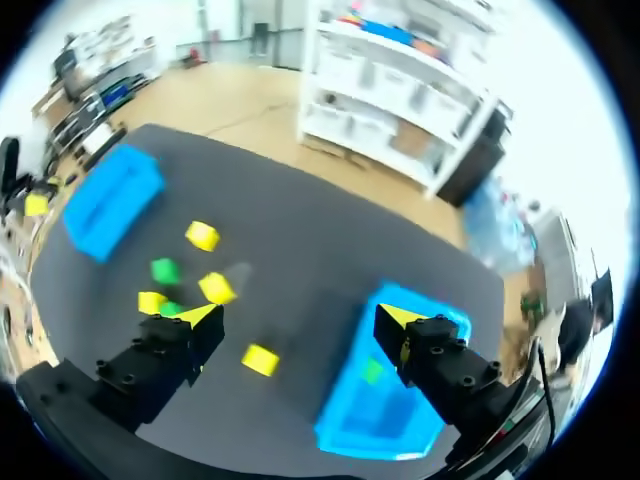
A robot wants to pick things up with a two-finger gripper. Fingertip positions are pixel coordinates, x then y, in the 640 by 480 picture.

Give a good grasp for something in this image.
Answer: [[160, 288], [178, 257]]

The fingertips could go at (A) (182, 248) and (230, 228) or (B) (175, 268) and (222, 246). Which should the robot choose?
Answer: A

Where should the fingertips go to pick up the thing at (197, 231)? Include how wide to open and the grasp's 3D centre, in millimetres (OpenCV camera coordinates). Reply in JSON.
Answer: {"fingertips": [[192, 225], [219, 254]], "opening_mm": 78, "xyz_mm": [-166, 9, 316]}

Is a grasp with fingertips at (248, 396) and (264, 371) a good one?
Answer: No

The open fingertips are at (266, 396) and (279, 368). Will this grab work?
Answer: No

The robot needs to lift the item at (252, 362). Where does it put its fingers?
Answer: [[242, 348], [281, 368]]

